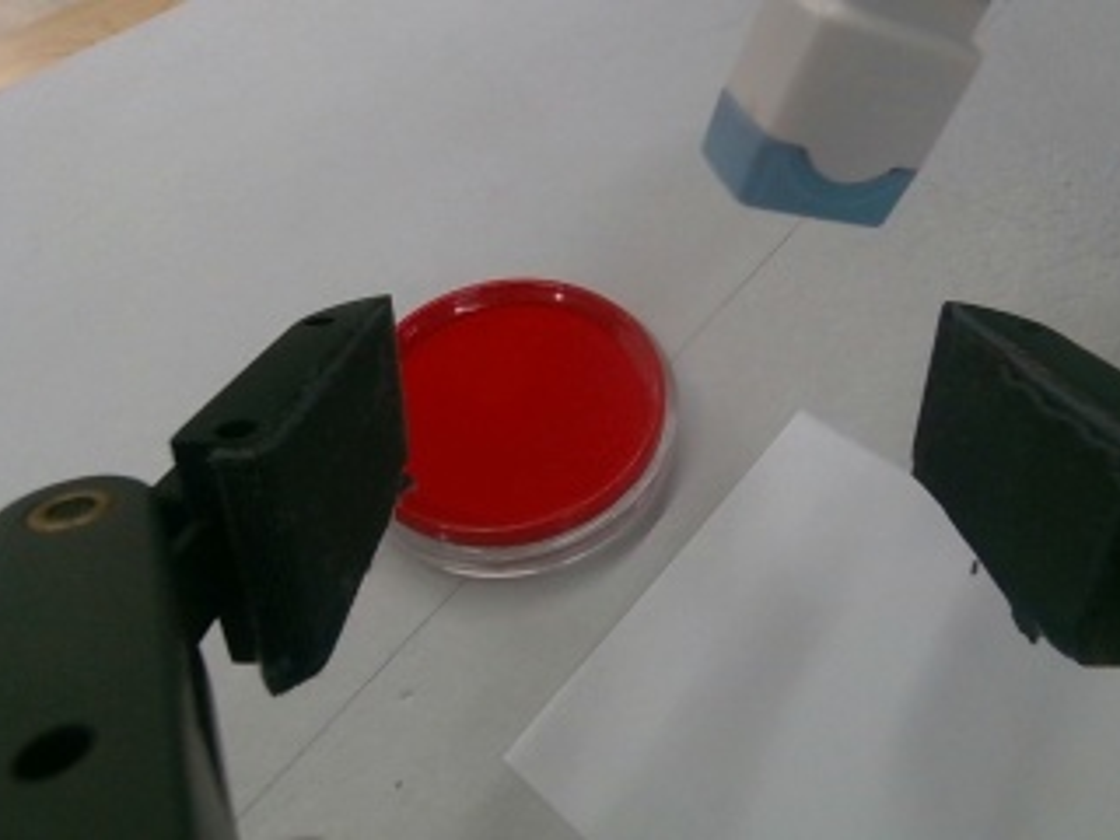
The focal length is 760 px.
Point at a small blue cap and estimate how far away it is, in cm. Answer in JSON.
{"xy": [764, 166], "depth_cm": 10.8}
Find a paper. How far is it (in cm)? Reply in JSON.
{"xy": [817, 694], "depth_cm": 15.0}
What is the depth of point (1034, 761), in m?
0.141
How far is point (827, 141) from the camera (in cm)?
10.5
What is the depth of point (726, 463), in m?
0.182
